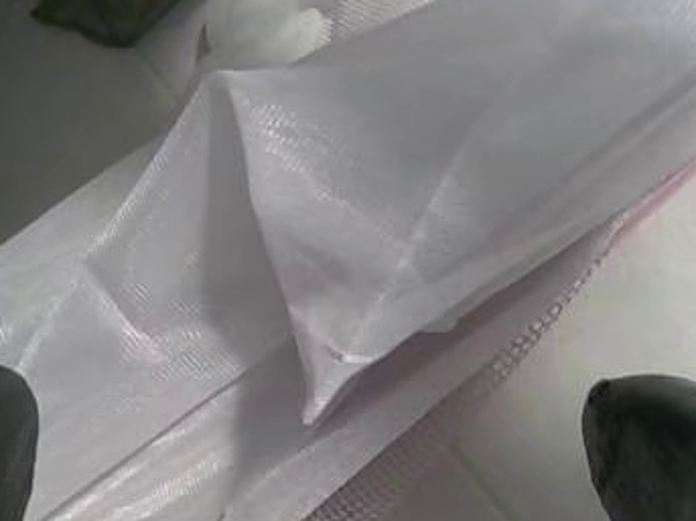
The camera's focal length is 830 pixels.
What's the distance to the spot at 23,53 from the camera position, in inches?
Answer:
I'd estimate 18.0 inches.
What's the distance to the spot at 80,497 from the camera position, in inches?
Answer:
I'd estimate 13.1 inches.
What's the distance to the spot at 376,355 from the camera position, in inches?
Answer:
I'd estimate 10.2 inches.
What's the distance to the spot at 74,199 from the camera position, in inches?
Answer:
I'd estimate 15.3 inches.
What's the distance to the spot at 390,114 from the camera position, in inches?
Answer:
I'd estimate 10.3 inches.
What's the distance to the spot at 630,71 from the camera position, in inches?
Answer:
I'd estimate 10.3 inches.
